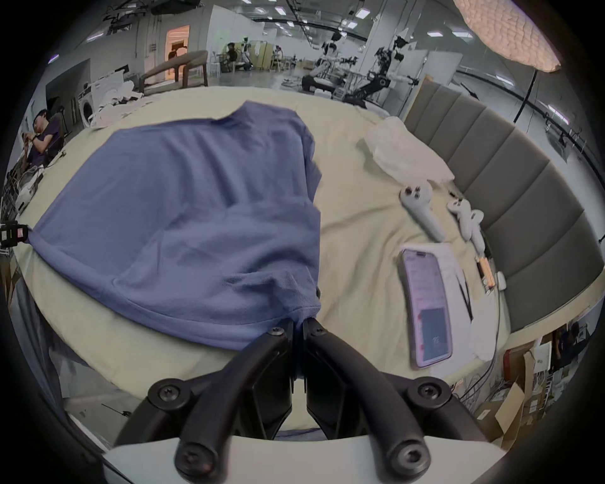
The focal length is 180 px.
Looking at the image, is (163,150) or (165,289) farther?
(163,150)

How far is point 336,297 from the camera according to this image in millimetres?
185

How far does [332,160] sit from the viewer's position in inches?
13.30

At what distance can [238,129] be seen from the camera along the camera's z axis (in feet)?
1.08

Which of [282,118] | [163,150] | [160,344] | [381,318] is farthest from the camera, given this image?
[282,118]

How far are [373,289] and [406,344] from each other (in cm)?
8.2

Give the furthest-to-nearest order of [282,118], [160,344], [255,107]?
1. [282,118]
2. [255,107]
3. [160,344]

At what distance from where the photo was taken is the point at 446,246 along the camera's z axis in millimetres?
277

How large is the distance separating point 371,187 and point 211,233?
284mm

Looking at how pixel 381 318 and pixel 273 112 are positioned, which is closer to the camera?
pixel 381 318

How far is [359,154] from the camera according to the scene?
0.38 metres

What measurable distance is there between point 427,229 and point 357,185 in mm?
160

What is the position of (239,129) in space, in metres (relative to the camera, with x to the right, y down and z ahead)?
(-0.139, -0.251, 0.330)

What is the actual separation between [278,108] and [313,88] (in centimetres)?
367.3

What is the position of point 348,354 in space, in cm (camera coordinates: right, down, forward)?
(2.0, 4.8, 6.5)

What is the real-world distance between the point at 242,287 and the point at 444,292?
10.60 inches

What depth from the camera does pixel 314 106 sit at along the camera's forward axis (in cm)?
57.0

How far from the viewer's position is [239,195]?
0.726ft

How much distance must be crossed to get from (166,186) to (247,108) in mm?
274

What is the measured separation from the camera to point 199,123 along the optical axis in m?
0.34

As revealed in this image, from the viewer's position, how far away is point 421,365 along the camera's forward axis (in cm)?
14.7

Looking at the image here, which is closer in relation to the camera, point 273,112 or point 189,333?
point 189,333

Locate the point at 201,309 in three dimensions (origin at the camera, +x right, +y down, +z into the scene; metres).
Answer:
(-0.087, 0.058, 0.131)
